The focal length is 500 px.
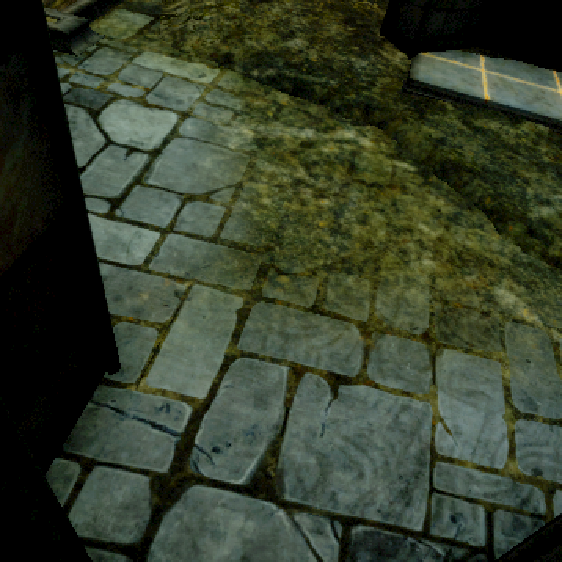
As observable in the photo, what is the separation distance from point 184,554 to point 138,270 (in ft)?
6.57

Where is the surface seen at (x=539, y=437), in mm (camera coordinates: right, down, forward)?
(1723, 1040, 3098)

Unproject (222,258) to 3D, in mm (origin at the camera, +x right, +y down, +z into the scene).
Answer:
(-430, -168, 3971)

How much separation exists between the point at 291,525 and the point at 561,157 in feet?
17.4

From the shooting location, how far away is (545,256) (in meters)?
4.45

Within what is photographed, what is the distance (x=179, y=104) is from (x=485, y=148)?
3365 millimetres

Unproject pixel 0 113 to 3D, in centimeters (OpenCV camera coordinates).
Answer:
(-89, -54, 181)

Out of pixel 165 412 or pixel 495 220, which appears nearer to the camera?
pixel 165 412

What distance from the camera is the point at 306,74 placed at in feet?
20.5

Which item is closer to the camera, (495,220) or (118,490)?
(118,490)

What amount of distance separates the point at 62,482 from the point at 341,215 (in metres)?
2.98

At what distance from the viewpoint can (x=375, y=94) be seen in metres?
6.08

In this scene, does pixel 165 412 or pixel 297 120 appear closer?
pixel 165 412

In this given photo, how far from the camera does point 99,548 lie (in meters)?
2.46

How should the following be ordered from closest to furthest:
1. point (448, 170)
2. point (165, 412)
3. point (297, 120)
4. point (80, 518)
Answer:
point (80, 518), point (165, 412), point (448, 170), point (297, 120)

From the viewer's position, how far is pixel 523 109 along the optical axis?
6.03m

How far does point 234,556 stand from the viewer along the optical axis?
97.4 inches

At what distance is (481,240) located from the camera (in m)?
4.53

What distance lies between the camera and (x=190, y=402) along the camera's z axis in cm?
308

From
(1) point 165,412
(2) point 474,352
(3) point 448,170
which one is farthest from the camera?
(3) point 448,170

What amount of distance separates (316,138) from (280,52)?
173cm

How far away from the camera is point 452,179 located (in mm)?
5131

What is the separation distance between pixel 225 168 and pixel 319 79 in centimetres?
220
